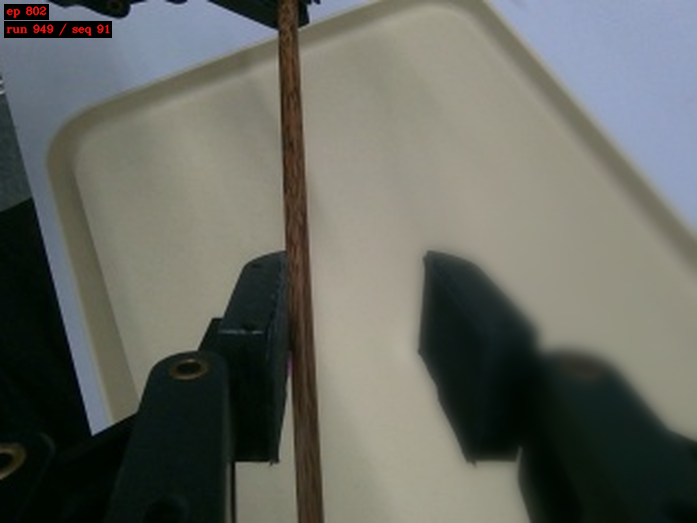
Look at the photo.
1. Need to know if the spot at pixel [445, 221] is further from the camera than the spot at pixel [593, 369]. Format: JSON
{"value": true}
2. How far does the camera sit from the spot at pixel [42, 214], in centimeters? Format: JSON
{"value_cm": 23.4}
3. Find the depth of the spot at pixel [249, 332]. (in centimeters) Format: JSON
{"value_cm": 7.3}
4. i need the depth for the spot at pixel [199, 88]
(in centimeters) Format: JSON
{"value_cm": 26.9}
